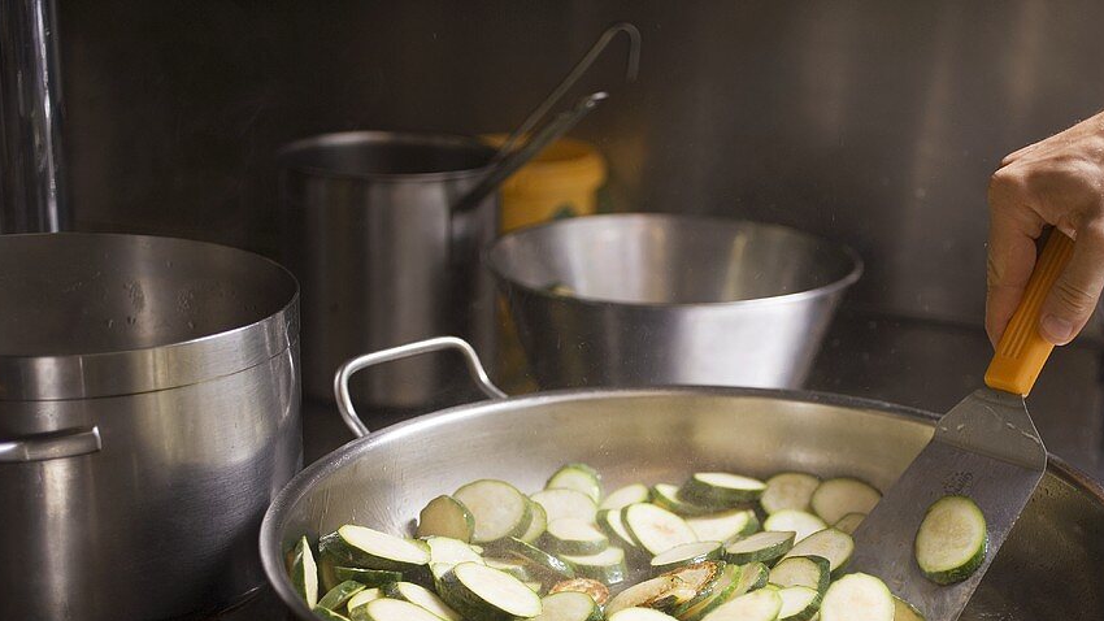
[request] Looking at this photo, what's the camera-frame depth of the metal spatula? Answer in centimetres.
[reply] 110
